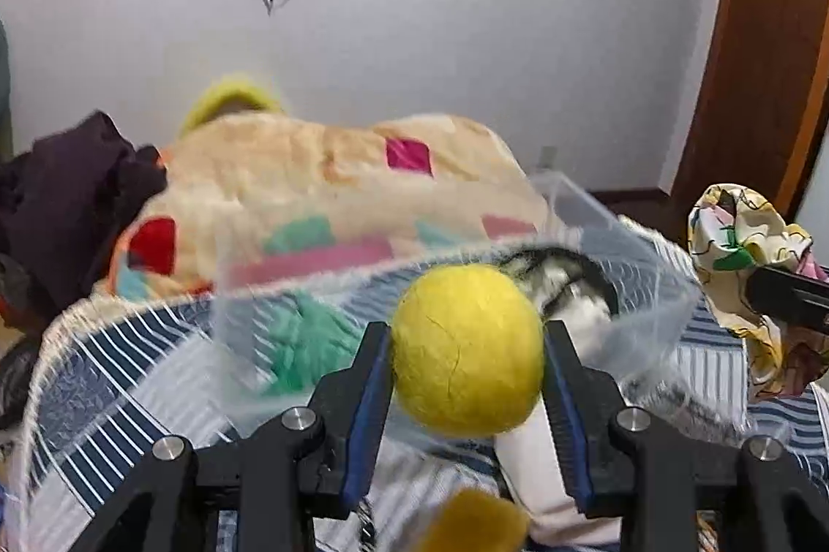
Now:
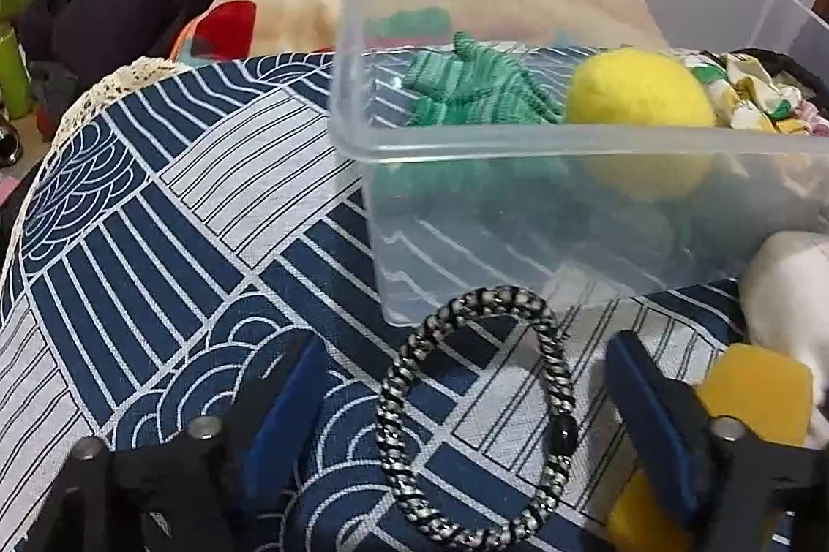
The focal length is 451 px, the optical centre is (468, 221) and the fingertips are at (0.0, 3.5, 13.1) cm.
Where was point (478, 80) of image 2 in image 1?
[309, 332]
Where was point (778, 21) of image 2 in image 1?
[568, 201]
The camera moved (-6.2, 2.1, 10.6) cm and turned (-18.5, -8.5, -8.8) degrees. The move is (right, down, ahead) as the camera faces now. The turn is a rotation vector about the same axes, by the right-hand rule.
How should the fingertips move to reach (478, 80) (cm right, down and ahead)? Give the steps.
Match in image 1: (309, 332)
Lens distortion: too large to triangulate
Estimated depth ≈ 15.3 cm
Right of the camera ≈ 0.4 cm
Down from the camera ≈ -5.0 cm
From the fingertips = (right, down, depth) - fingertips = (0.4, -5.0, 15.3) - (0.0, 3.5, 13.1) = (0.4, -8.5, 2.2) cm
If I closed now, would that point be between the fingertips? no
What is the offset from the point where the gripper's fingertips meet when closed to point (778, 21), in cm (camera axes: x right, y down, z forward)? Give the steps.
Match in image 1: (568, 201)
Lens distortion: too large to triangulate
Estimated depth ≈ 21.4 cm
Right of the camera ≈ 19.6 cm
Down from the camera ≈ -12.7 cm
From the fingertips = (right, down, depth) - fingertips = (19.6, -12.7, 21.4) - (0.0, 3.5, 13.1) = (19.6, -16.2, 8.3) cm
If I closed now, would that point be between the fingertips? no
